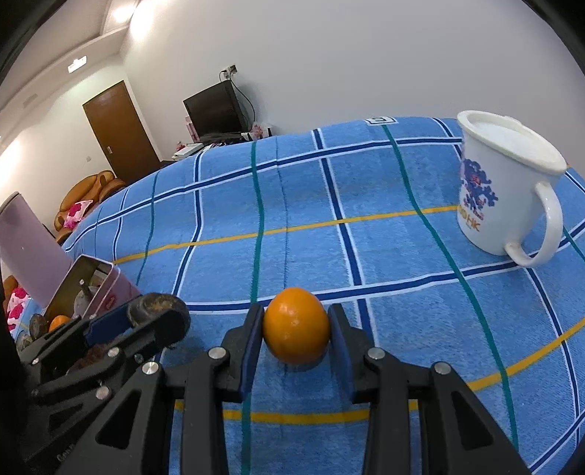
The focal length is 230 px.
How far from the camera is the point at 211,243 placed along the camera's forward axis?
22.4 centimetres

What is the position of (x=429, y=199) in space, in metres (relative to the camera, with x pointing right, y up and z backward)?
(0.136, 0.040, -0.195)

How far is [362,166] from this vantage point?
0.212 metres

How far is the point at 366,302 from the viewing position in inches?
5.41

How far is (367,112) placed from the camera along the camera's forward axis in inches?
39.64

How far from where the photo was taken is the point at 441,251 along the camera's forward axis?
0.150 meters

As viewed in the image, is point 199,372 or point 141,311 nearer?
point 199,372

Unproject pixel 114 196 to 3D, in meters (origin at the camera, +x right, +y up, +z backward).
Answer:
(-0.312, 0.078, -0.305)

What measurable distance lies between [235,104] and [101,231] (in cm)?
146.4

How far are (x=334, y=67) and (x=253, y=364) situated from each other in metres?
1.290

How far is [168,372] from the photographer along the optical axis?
65 millimetres

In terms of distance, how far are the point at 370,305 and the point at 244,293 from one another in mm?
93

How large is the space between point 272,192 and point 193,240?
0.334 feet

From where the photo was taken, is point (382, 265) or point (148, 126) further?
point (148, 126)

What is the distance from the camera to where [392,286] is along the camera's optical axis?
0.462 feet

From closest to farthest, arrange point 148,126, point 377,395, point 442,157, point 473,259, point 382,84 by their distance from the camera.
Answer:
point 377,395, point 473,259, point 442,157, point 382,84, point 148,126

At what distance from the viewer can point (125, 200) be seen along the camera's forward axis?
0.286m
